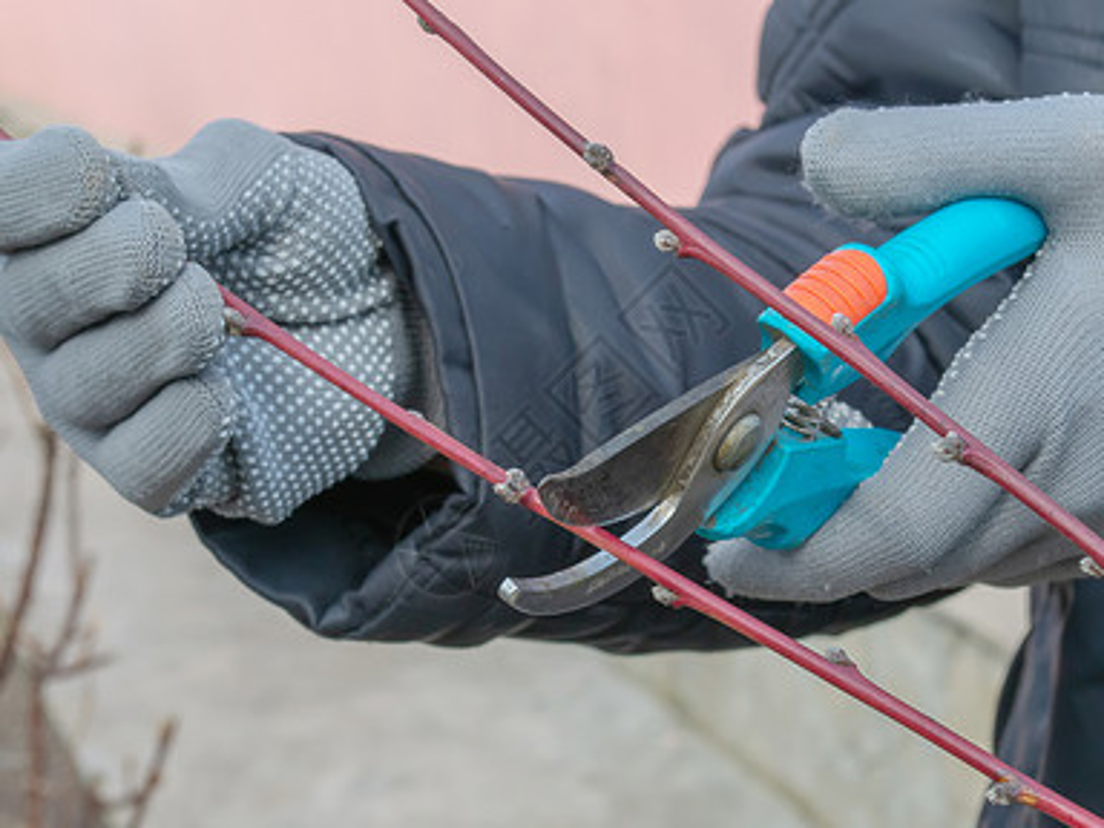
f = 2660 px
> In this picture, how far from the camera is the metal shear blade near <662, 475> in cm?
around 57.8 centimeters
> Camera distance of the gray work glove near <1036, 355> in cm?
around 62.5 centimeters
> Which is the closer of the two, the glove with dot grip near <168, 323> or the surface at <1099, 24>?
the glove with dot grip near <168, 323>
> depth of the pruning shears
Answer in cm.
around 59.1 centimeters
> What distance separates the gray work glove near <1036, 355> from the glove with dot grip near <168, 323> in cm?
around 20.2 centimeters
> In this picture, how far from the camera is the surface at <1065, 665> in cm?
around 74.6 centimeters
> Camera distance of the surface at <179, 188> in cm?
around 61.5 centimeters
